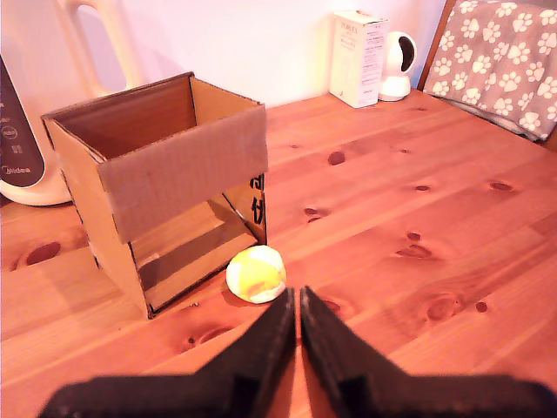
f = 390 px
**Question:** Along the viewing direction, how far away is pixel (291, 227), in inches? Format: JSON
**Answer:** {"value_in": 19.0}

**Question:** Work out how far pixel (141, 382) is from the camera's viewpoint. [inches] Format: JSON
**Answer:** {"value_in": 2.2}

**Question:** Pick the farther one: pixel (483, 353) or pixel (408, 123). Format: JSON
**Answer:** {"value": "pixel (408, 123)"}

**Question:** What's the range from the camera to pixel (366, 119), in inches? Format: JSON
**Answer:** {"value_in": 28.1}

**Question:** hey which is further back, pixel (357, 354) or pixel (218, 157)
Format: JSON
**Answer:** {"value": "pixel (218, 157)"}

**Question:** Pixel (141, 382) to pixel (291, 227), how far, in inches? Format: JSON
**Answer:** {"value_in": 16.9}

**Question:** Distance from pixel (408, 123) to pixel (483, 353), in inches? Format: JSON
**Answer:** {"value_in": 17.9}

